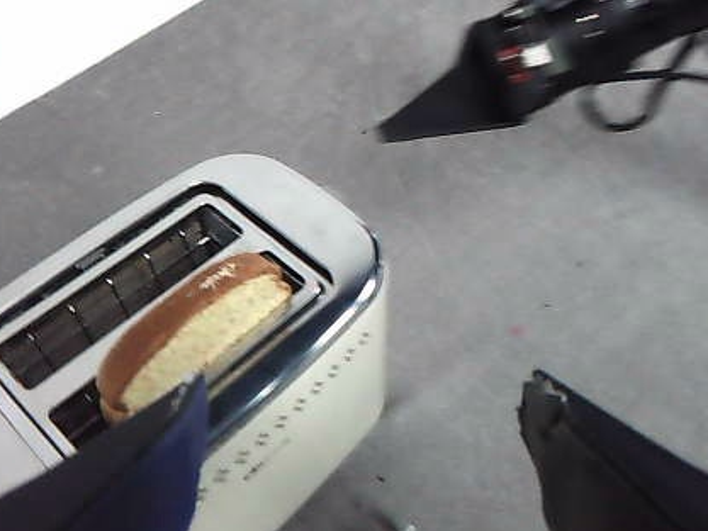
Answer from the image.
How deep is the bread relative to the fingertips, in the gripper's pointing direction?
Options: 5.2 cm | 22.7 cm | 10.8 cm | 47.5 cm
22.7 cm
Left or right of the claw is the bread?
Options: left | right
left
